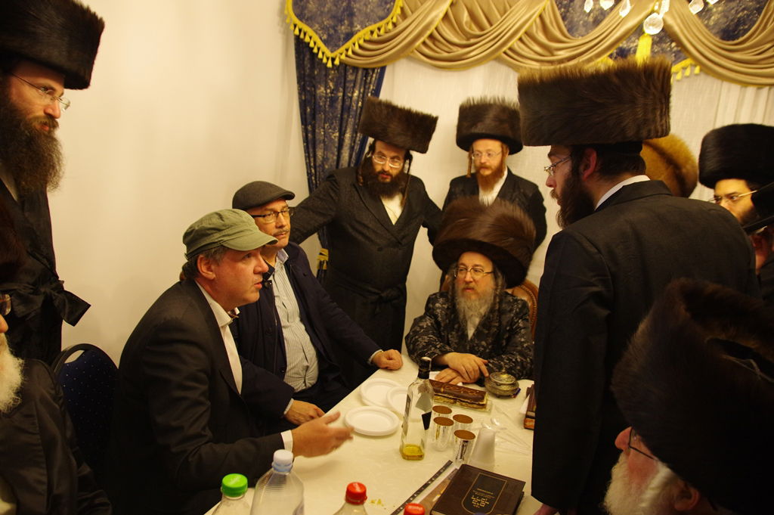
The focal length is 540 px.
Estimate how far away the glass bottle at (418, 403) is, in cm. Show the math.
Endpoints: (426, 357), (412, 460)
True size ~ 28.6 cm
Size in the image = sqrt((426 - 412)**2 + (460 - 357)**2) = 104 px
Depth = focal length * true size / size in the image = 540 * 28.6 / 104 = 148.5 cm
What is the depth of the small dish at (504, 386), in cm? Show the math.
Endpoints: (483, 385), (519, 385)
True size ~ 13.0 cm
Size in the image = 519 - 483 = 36 px
Depth = focal length * true size / size in the image = 540 * 13.0 / 36 = 195.0 cm
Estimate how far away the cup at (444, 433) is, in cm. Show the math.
Endpoints: (443, 416), (442, 451)
True size ~ 10.1 cm
Size in the image = sqrt((443 - 442)**2 + (451 - 416)**2) = 35 px
Depth = focal length * true size / size in the image = 540 * 10.1 / 35 = 155.8 cm
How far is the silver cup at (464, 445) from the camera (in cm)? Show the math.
Endpoints: (460, 429), (460, 465)
True size ~ 9.9 cm
Size in the image = 465 - 429 = 36 px
Depth = focal length * true size / size in the image = 540 * 9.9 / 36 = 148.5 cm
